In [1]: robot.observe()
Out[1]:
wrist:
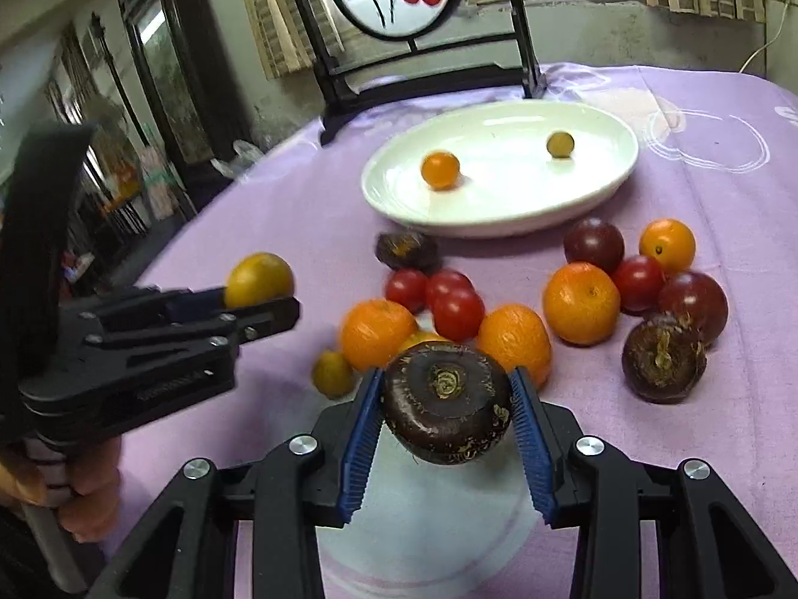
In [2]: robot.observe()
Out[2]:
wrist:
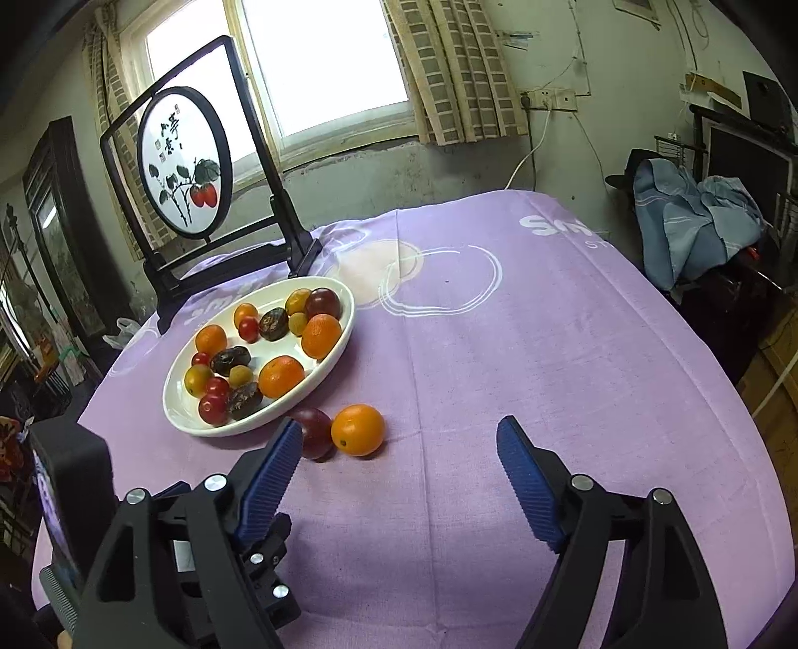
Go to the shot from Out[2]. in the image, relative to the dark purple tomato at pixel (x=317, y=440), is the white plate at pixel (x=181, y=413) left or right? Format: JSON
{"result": "left"}
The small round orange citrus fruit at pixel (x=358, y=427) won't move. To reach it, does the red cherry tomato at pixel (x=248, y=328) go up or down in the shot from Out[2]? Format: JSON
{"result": "down"}
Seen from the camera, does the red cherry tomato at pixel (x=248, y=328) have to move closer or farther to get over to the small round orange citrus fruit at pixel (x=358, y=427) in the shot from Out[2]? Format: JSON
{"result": "closer"}
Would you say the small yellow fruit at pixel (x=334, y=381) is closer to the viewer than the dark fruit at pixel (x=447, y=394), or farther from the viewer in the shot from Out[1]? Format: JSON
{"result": "farther"}
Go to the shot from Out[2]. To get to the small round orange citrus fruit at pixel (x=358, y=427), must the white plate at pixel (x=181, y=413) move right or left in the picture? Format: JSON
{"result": "right"}
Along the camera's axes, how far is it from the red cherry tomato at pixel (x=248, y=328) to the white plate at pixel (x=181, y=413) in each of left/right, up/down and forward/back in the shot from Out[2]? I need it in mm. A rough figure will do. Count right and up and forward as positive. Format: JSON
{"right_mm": -50, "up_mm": -95, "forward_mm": -83}
